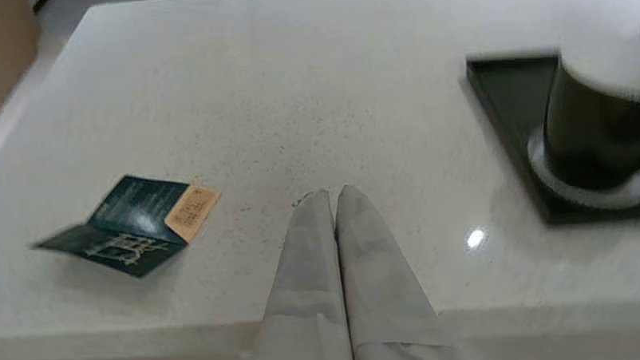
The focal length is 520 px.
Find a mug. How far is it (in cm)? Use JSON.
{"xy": [630, 81], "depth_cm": 33.5}
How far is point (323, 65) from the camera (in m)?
0.594
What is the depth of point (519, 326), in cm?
35.5
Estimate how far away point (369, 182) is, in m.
0.443
